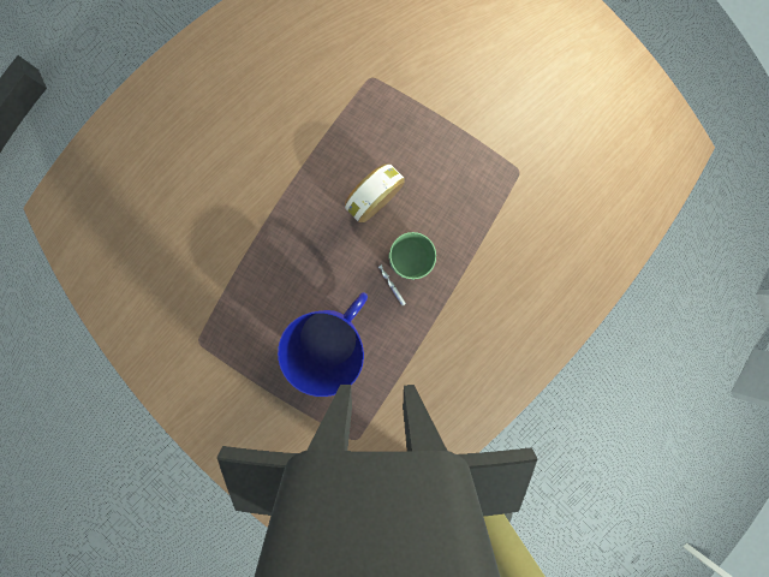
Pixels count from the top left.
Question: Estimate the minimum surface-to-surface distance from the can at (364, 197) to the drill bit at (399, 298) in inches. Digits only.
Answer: 2.6

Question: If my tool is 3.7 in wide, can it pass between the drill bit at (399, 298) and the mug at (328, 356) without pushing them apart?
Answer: no

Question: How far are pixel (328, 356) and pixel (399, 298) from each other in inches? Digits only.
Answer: 5.2

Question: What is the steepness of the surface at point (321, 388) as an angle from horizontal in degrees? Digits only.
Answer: 87

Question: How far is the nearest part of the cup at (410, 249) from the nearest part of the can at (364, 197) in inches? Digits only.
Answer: 1.9

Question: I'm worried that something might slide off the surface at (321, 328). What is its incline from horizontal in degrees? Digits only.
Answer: 0

